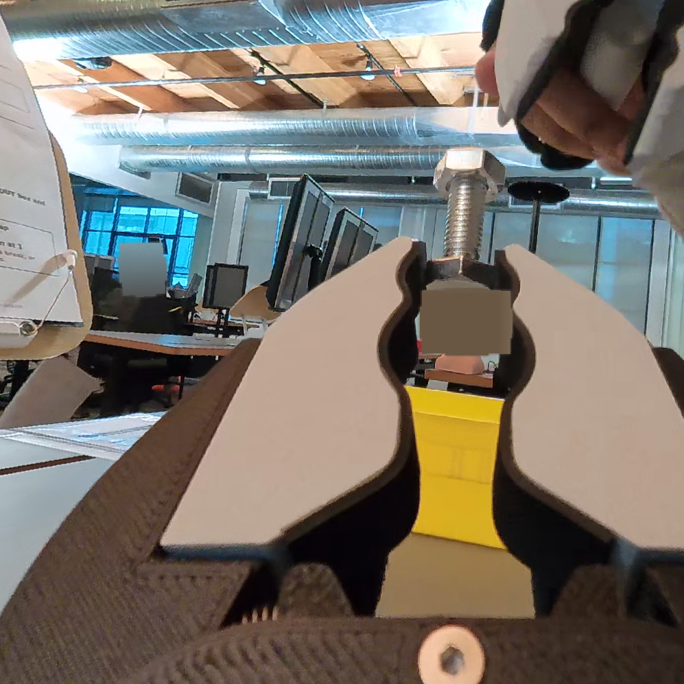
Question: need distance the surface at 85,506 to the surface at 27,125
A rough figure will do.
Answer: About 22 in.

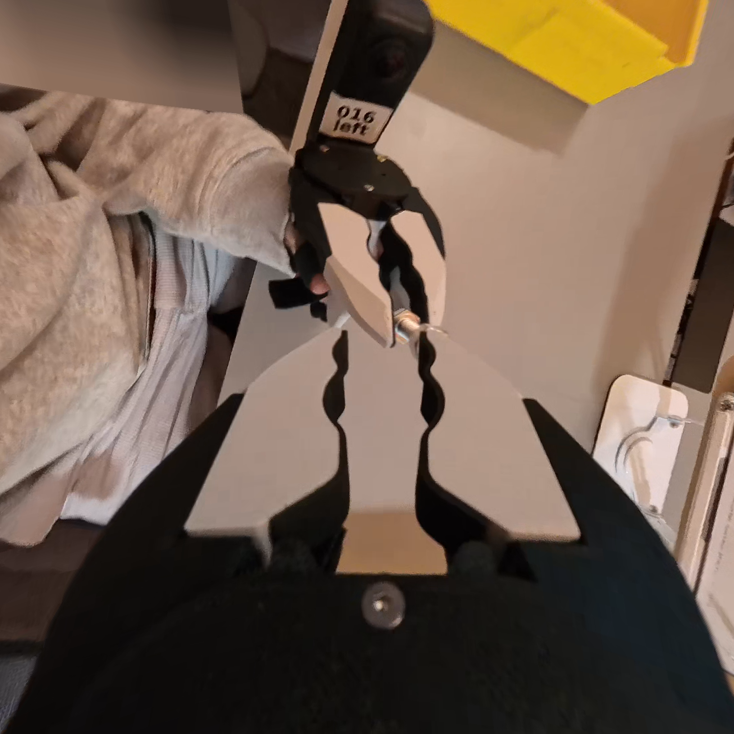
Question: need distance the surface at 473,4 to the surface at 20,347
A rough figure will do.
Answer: About 18 in.

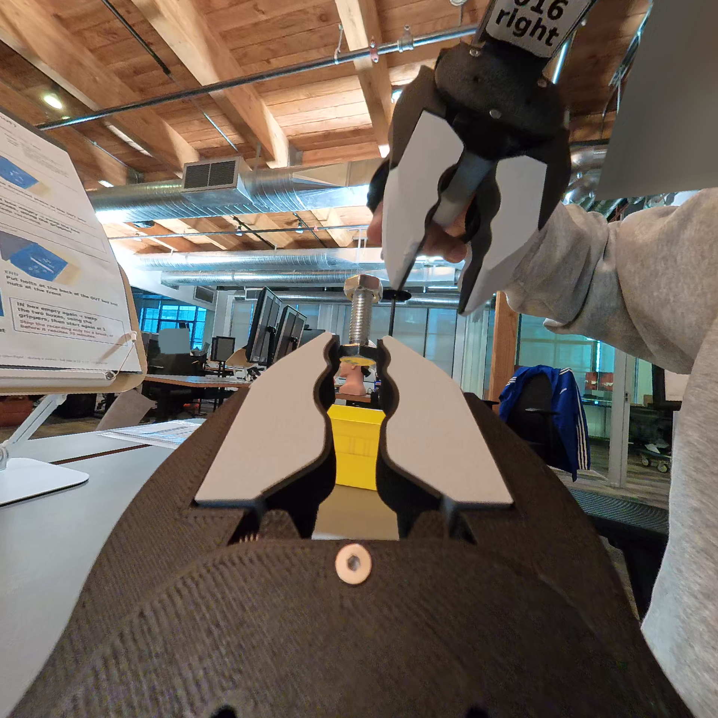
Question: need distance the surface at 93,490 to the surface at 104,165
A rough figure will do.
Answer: About 209 in.

